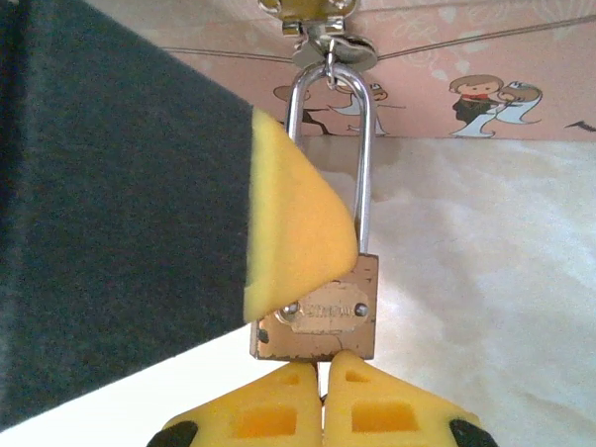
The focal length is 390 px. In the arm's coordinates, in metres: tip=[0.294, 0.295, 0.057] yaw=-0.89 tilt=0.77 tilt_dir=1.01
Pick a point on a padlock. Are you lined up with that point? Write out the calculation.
Padlock: at (332, 313)
Where the gripper would land if lowered straight down: (359, 366)
Gap right in the image ~ 0.005 m (as if seen from straight overhead; perspective puts the point's pixel left of the landing spot)
Gap up in the image ~ 0.015 m
Image right, in the arm's axes = (cos(yaw), sin(yaw)) = (cos(-0.89), sin(-0.89)) = (0.629, -0.777)
Image up, in the arm's axes = (-sin(yaw), cos(yaw)) = (0.777, 0.629)
Move = gap right * image right + gap up * image up = 0.005 * (0.629, -0.777) + 0.015 * (0.777, 0.629) = (0.015, 0.006) m
New position = tip + move = (0.294, 0.295) + (0.015, 0.006) = (0.309, 0.301) m
Length of the move = sqrt(0.015**2 + 0.006**2) = 0.016 m
Lined up (within 0.02 m)? 0.016 < 0.02, so yes
